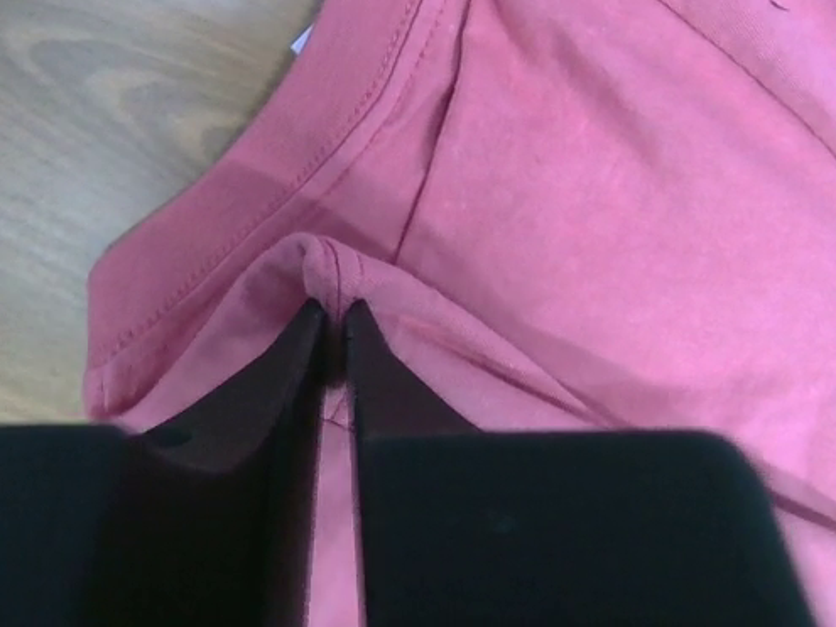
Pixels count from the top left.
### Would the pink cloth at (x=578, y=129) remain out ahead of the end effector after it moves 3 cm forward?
Yes

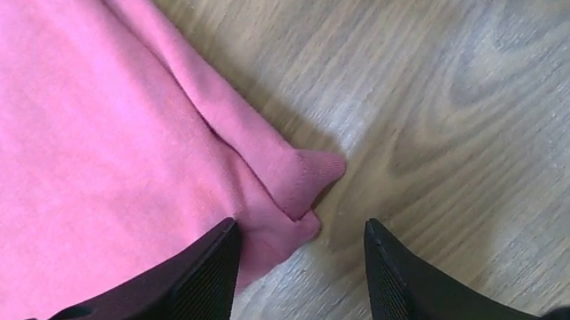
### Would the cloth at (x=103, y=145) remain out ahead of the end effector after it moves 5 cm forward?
No

